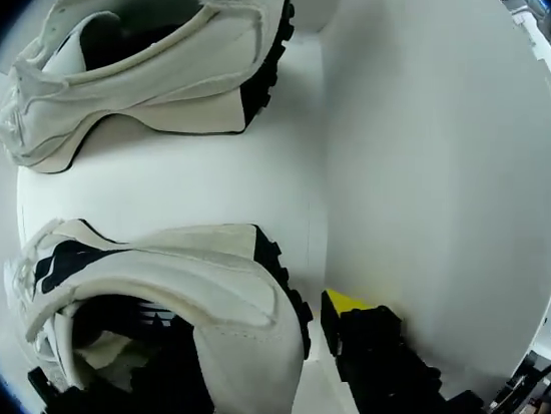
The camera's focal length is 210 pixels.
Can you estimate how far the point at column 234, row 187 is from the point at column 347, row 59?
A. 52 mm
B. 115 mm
B.
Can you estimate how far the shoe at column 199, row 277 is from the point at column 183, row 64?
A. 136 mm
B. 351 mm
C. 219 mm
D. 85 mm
D.
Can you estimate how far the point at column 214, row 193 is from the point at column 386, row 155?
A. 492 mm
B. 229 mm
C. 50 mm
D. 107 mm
D.
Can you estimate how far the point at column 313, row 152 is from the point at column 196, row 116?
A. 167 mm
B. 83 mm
B.
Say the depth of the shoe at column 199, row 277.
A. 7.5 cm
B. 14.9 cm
A.
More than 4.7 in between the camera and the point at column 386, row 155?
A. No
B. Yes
A.
